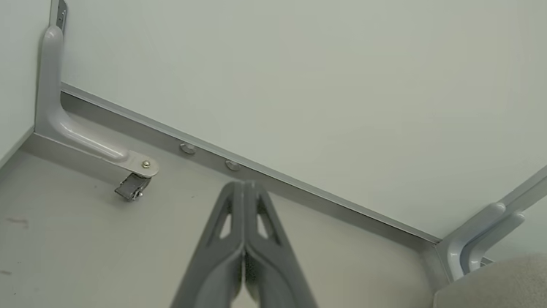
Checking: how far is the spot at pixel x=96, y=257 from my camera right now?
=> about 52.2 centimeters
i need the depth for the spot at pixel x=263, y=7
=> about 56.7 centimeters
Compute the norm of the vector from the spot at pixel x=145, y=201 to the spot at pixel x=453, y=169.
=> about 62.5 centimeters
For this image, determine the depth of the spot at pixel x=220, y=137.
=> about 71.9 centimeters
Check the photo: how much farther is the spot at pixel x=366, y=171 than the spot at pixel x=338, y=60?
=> about 15.4 centimeters
